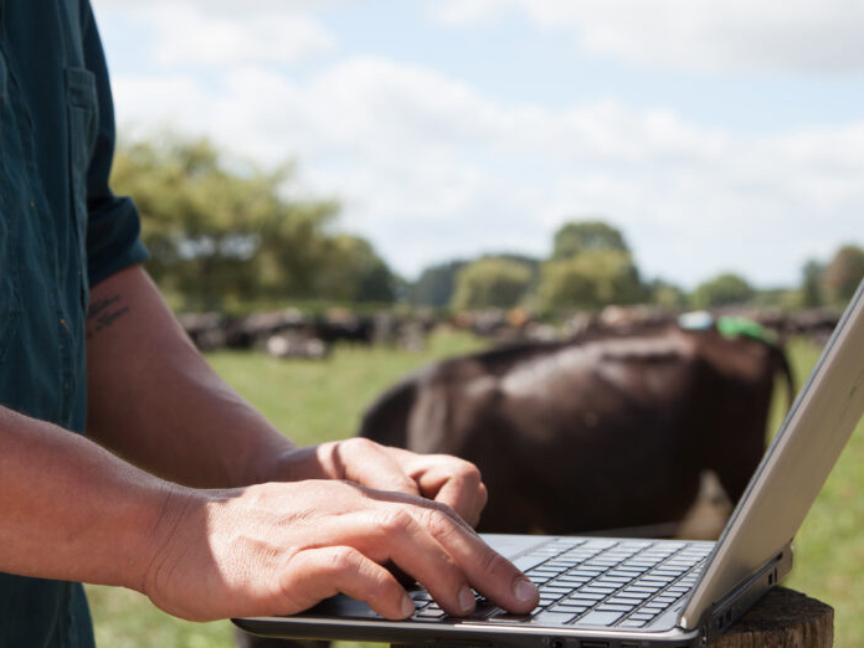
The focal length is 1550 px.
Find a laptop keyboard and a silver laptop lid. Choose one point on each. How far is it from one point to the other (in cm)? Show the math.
Laptop keyboard: pixel (597, 582), depth: about 74.3 cm
Silver laptop lid: pixel (837, 390), depth: about 68.1 cm
Difference across the image: about 13.7 cm
Depth difference = 74.3 - 68.1 = 6.2 cm
Distance = sqrt(difference across the image^2 + depth difference^2) = sqrt(13.7^2 + 6.2^2) = 15.0 cm
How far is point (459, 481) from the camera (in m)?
0.786
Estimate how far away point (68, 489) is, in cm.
66.1
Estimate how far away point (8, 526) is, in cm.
65.7
